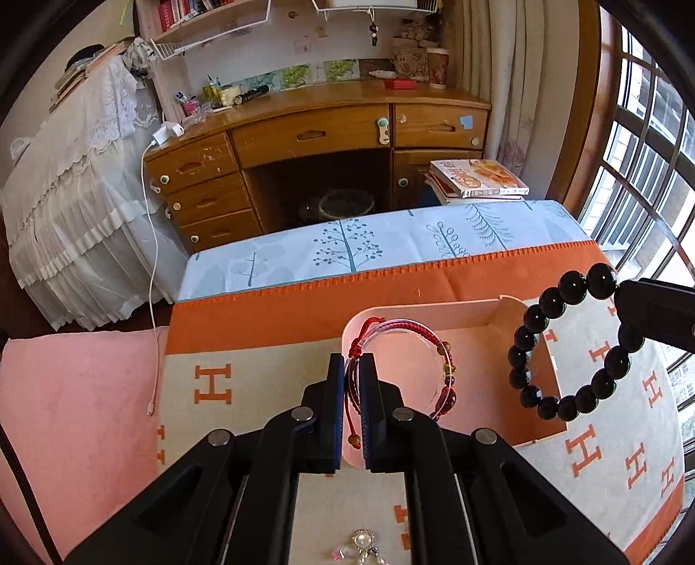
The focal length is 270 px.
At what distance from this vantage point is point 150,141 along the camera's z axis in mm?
718

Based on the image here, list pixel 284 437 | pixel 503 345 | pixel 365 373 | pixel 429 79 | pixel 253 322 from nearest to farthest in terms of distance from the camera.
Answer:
pixel 284 437 < pixel 365 373 < pixel 503 345 < pixel 253 322 < pixel 429 79

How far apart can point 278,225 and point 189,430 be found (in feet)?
3.276

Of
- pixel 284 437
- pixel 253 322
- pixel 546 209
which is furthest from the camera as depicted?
pixel 546 209

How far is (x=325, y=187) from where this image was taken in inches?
45.61

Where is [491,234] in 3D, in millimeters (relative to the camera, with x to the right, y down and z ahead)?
(204, -84, 329)

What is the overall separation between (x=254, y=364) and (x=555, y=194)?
36.79 inches

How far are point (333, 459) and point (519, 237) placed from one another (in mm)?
384

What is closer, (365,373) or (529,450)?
(365,373)

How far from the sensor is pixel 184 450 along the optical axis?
0.642 ft

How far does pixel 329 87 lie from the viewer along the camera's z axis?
31.28 inches

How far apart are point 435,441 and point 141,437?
1.617 feet

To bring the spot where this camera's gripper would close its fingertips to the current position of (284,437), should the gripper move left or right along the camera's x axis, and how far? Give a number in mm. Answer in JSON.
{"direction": "left", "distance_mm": 17}

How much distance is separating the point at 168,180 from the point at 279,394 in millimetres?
896

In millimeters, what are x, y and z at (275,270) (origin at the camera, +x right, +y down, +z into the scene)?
(-88, -31, 325)

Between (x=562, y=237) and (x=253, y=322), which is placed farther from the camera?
(x=562, y=237)

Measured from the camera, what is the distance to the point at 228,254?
35.5 centimetres

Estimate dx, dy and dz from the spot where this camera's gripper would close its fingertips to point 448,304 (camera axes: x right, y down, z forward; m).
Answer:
(0.088, -0.027, 0.086)

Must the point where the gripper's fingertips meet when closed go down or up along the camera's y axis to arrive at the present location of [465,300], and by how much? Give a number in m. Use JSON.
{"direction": "up", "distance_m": 0.029}

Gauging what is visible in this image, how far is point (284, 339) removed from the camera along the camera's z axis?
26.5cm

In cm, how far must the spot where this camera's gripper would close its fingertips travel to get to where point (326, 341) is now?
13.0

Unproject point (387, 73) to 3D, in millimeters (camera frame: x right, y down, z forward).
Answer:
(179, -948, 841)

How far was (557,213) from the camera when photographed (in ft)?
1.159

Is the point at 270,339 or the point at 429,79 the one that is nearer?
the point at 270,339

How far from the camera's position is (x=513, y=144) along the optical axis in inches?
26.96

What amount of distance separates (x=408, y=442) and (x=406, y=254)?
27.3cm

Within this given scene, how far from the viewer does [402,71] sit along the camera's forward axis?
82.9 cm
